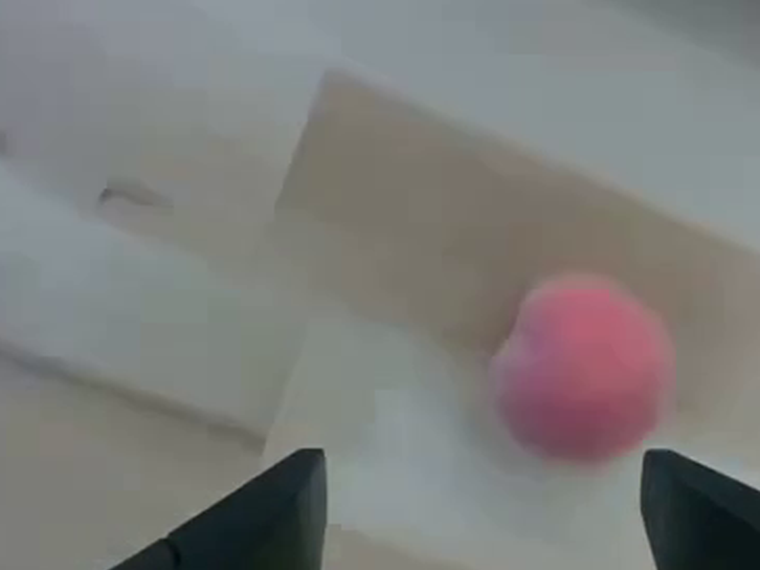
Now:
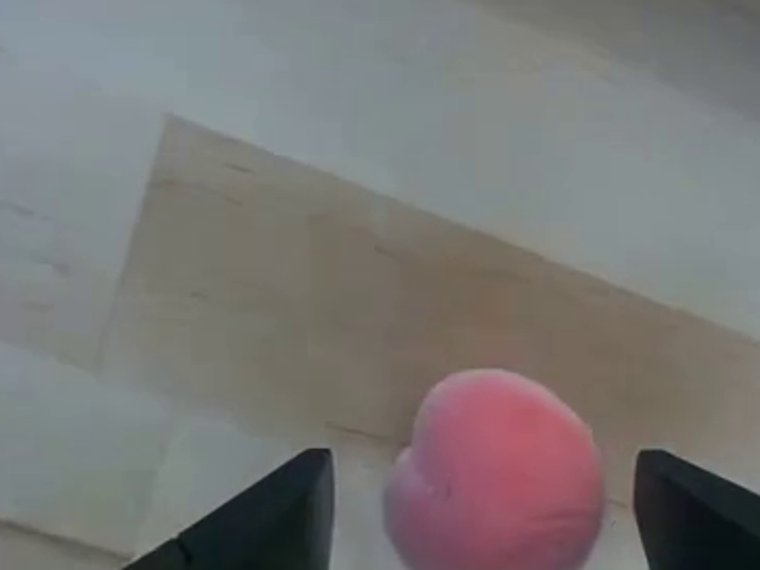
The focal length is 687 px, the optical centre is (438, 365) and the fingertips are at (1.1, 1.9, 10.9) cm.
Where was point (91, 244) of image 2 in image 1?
[255, 172]
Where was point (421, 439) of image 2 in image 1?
[521, 331]
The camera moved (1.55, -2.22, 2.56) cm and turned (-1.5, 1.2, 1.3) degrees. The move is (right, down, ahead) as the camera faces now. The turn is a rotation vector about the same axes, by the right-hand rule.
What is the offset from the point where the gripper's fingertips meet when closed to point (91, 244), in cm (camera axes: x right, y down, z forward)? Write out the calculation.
In image 1: (255, 172)
Lens distortion: small
Without the rotation = (255, 172) rotated by (1.5, -1.2, -1.3) degrees = (233, 156)
Disparity in x = 233 - 91 = 142 px
Pixels from centre = 233 - 438 = -205 px
Depth = (focal length * move right - pixels from centre * move ahead) / disparity = (687 * 1.55 - (-205) * 2.56) / 142 = (1064.85 - (-524.8)) / 142 = 1589.65 / 142 = 11.2 cm
Right of the camera = (x - centre x) * depth / focal length = (91 - 438) * 11.2 / 687 = -5.7 cm
Down from the camera = (y - centre y) * depth / focal length = (244 - 365) * 11.2 / 687 = -2.0 cm
Offset = (right, down, depth) - fingertips = (-5.7, -2.0, 11.2) - (1.1, 1.9, 10.9) = (-6.8, -3.9, 0.3) cm
Between the fingers? no
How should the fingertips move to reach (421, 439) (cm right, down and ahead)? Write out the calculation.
In image 1: (521, 331)
Lens distortion: small
Without the rotation = (521, 331) rotated by (1.5, -1.2, -1.3) degrees = (506, 311)
Disparity in y = 311 - 439 = -128 px
Pixels from centre = 311 - 365 = -54 px
Depth = (focal length * move down - pixels from centre * move ahead) / disparity = (687 * (-2.22) - (-54) * 2.56) / (-128) = (-1525.14 - (-138.24)) / (-128) = -1386.9 / (-128) = 10.8 cm
Right of the camera = (x - centre x) * depth / focal length = (421 - 438) * 10.8 / 687 = -0.3 cm
Down from the camera = (y - centre y) * depth / focal length = (439 - 365) * 10.8 / 687 = 1.2 cm
Offset = (right, down, depth) - fingertips = (-0.3, 1.2, 10.8) - (1.1, 1.9, 10.9) = (-1.4, -0.7, -0.1) cm
Between the fingers? yes
